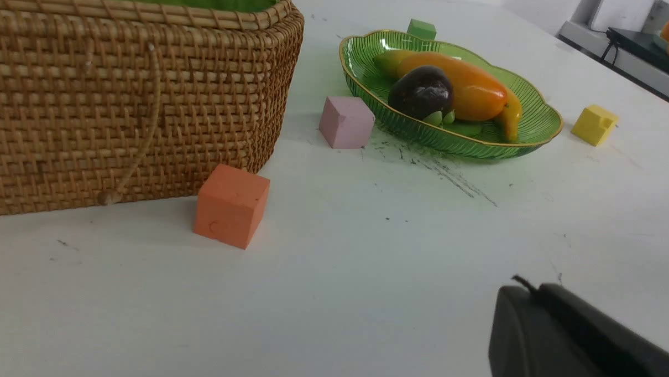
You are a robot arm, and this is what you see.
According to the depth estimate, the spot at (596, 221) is 46 cm from the camera.
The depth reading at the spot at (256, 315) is 28 cm.
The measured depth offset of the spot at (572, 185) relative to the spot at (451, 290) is 17 cm.
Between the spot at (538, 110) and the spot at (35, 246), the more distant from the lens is the spot at (538, 110).
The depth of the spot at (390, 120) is 46 cm.
